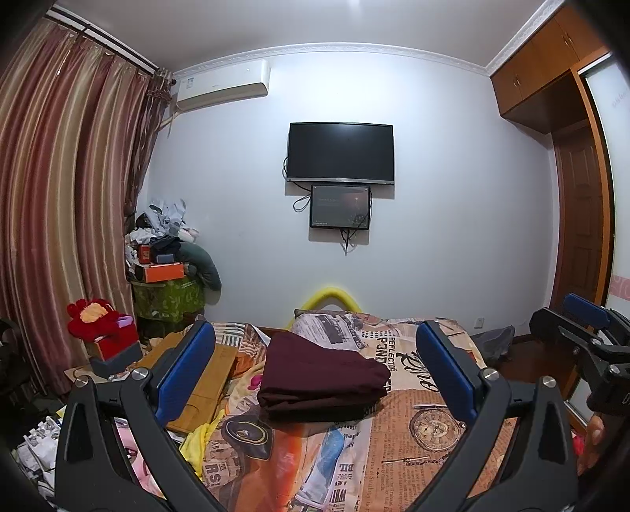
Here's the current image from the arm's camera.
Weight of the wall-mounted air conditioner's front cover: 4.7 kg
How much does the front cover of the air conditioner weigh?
4.7 kg

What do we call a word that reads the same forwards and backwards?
It is called a palindrome.

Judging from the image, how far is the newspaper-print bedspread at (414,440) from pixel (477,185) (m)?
The newspaper-print bedspread at (414,440) and pixel (477,185) are 1.81 metres apart.

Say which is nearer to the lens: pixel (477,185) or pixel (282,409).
Measured from the camera, the closer of pixel (477,185) and pixel (282,409) is pixel (282,409).

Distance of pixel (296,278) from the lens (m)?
From the viewpoint of this photo, pixel (296,278) is 1.74 metres away.

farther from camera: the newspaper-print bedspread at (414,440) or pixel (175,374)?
Of the newspaper-print bedspread at (414,440) and pixel (175,374), the more distant from the viewpoint is the newspaper-print bedspread at (414,440).

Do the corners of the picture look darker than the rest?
Yes, they are dark

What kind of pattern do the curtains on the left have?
Vertical stripes

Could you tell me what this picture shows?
It shows a cluttered bedroom with a folded dark maroon cloth on a patterned bed, two screens on the white wall, and black and blue gripper jaws in the foreground.

